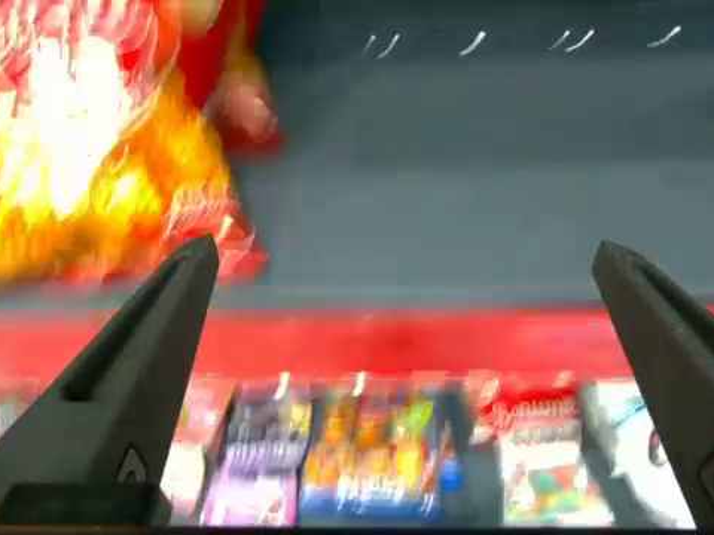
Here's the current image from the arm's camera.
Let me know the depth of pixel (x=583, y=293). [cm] 21.2 cm
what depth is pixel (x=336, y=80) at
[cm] 37.6 cm
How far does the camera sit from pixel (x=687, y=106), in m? 0.326 m
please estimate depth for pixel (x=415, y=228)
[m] 0.250 m
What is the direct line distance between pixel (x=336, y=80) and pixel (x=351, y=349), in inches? 9.4 in
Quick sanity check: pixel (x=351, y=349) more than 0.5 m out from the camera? no
